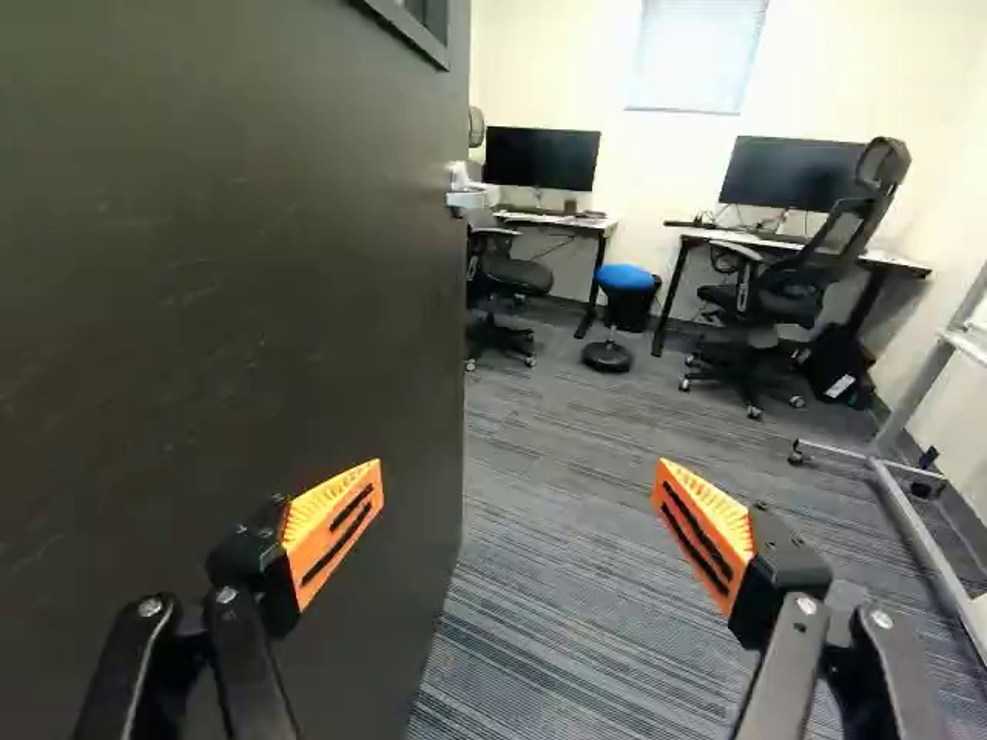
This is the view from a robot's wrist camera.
Is it the monitor located at 526,158 or the blue-topped stool located at 628,285 that's closer to the camera? Reply in plain English. It looks like the blue-topped stool is nearer.
What's the real length of the monitor located at 526,158, longest dimension? No need to be exact. Reply in plain English. About 79 centimetres, I think.
